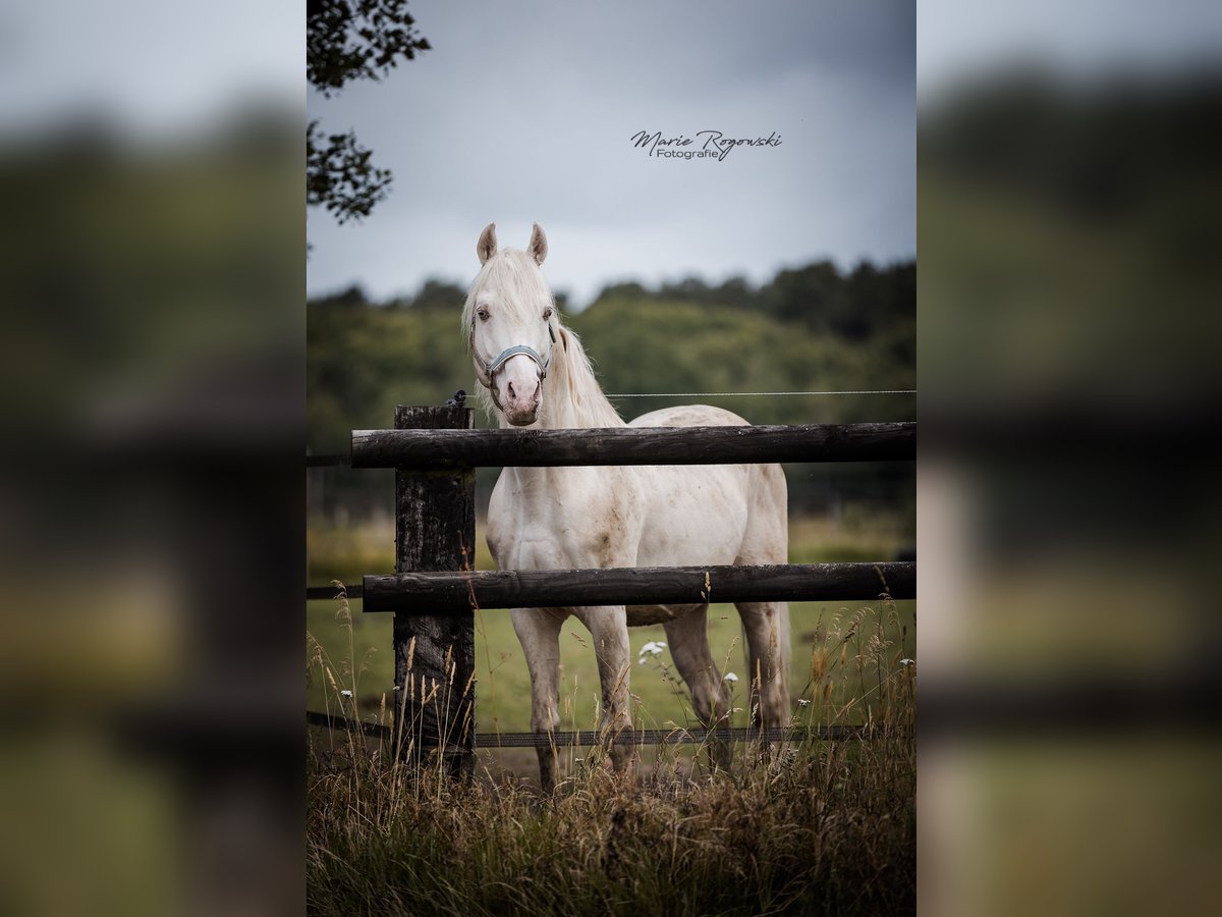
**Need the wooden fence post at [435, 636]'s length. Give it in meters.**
1.15

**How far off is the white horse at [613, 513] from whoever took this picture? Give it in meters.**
4.57

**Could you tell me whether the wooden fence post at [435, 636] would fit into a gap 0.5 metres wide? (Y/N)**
Y

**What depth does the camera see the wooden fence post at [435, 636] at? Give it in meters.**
3.66

